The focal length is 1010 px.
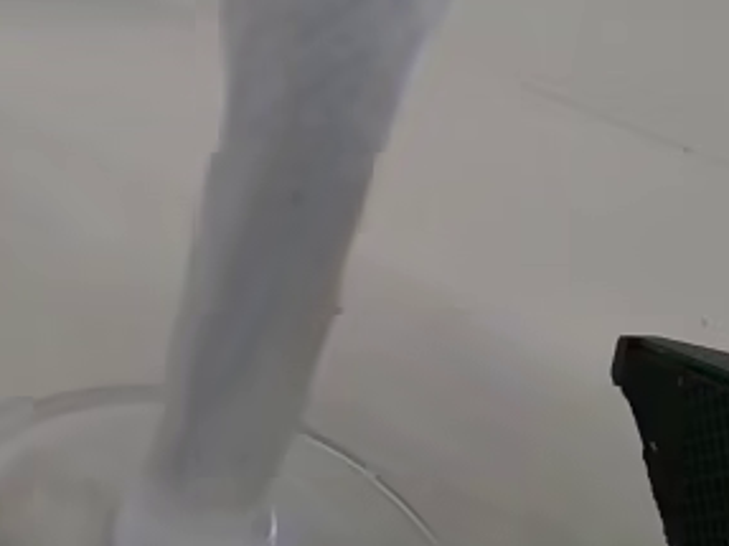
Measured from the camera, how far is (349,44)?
0.070 m

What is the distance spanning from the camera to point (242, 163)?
6.9cm

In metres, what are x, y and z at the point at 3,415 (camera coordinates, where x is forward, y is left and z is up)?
(0.137, 0.051, -0.020)

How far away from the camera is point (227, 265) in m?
0.072

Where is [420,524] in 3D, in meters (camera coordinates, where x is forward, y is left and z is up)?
(0.134, -0.007, -0.033)

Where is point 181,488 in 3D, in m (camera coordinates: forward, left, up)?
(0.118, 0.022, -0.026)

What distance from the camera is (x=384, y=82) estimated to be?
0.072m

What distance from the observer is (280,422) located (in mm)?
90

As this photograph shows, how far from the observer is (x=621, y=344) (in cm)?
10.9

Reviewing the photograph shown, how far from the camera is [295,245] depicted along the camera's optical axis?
0.070 m

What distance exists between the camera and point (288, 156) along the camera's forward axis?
0.225 feet

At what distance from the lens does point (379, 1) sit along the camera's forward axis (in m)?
0.070
